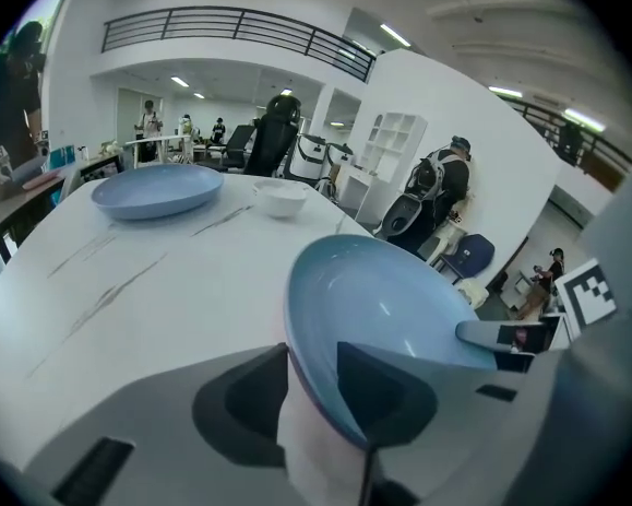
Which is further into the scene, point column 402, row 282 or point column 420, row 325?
point column 402, row 282

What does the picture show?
A gripper is at the edge of a blue plate on a white table, with another blue plate, a small white bowl and several people in a large room beyond.

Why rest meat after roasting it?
Resting lets the juices settle back into the meat, so less is lost when it's cut.

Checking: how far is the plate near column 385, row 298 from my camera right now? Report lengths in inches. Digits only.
6.4

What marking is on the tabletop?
It has thin grey veins like marble.

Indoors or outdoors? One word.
Indoors

